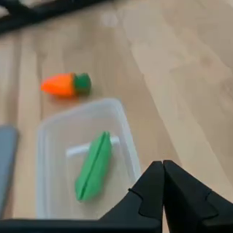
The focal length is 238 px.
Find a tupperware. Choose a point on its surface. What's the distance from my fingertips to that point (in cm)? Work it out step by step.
Where the fingertips would meet: pixel (161, 169), depth ≈ 10.9 cm
Tupperware: pixel (62, 183), depth ≈ 31.2 cm
Ahead = object depth - fingertip depth = 31.2 - 10.9 = 20.3 cm
Right of the fingertips ≈ -11.1 cm
Down from the fingertips ≈ 5.3 cm
Distance = sqrt(ahead^2 + right^2 + down^2) = sqrt(20.3^2 + (-11.1)^2 + 5.3^2) = 23.7 cm
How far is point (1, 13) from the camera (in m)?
0.589
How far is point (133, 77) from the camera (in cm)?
40.4
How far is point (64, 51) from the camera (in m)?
0.481
